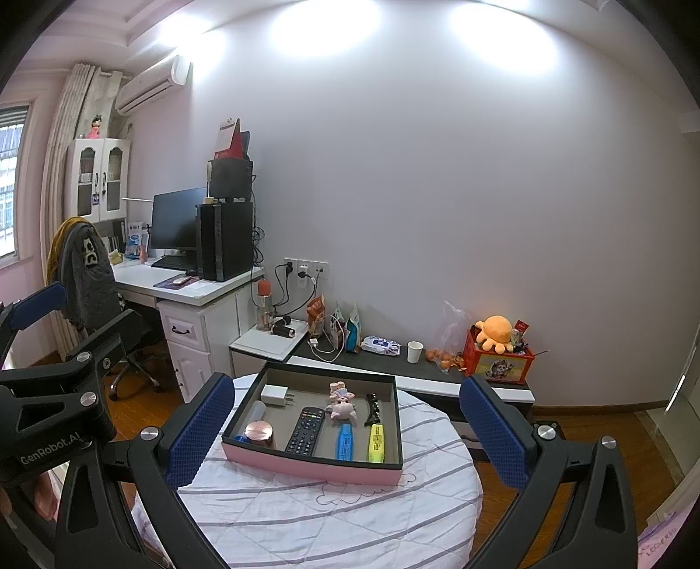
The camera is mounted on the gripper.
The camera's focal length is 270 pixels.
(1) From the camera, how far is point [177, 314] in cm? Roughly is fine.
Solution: I'd say 103 centimeters.
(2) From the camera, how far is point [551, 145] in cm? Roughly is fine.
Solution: I'd say 89 centimeters.
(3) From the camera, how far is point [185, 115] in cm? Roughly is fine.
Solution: I'd say 129 centimeters.
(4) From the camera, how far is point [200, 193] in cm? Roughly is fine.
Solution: I'd say 126 centimeters.
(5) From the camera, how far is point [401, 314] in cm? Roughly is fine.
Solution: I'd say 135 centimeters.
